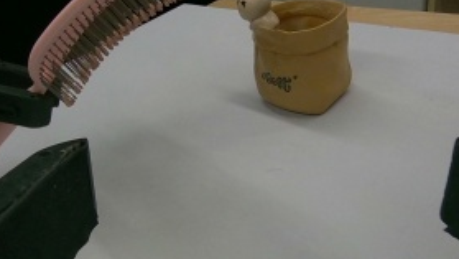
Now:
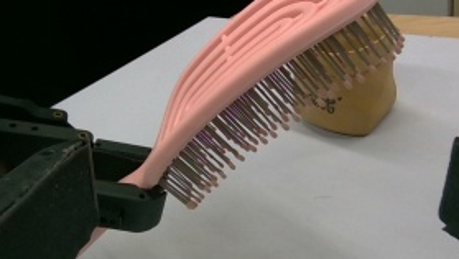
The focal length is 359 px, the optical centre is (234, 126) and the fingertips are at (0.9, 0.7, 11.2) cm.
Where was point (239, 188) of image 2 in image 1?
[192, 159]
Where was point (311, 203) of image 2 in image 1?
[262, 174]
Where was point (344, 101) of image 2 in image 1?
[300, 80]
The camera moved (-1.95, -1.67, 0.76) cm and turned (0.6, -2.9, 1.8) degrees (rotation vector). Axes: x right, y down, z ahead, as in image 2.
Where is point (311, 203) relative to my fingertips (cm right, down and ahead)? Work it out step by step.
Same point in image 1: (262, 174)
Lens distortion: small
With the camera's turn undone = (262, 174) rotated by (-0.6, 2.9, -1.8) degrees = (282, 177)
Parallax in x = 282 - 311 = -29 px
Pixels from centre = 282 - 234 = 48 px
Depth = (focal length × move right - pixels from centre × move ahead) / parallax = (359 × (-1.95) - 48 × 0.76) / (-29) = (-700.05 - 36.48) / (-29) = -736.53 / (-29) = 25.4 cm
Right of the camera = (x - centre x) × depth / focal length = (311 - 234) × 25.4 / 359 = 5.4 cm
Down from the camera = (y - centre y) × depth / focal length = (203 - 126) × 25.4 / 359 = 5.4 cm
From the fingertips = (right, down, depth) - fingertips = (5.4, 5.4, 25.4) - (0.9, 0.7, 11.2) = (4.5, 4.7, 14.2) cm
Is that point where the fingertips would close? no
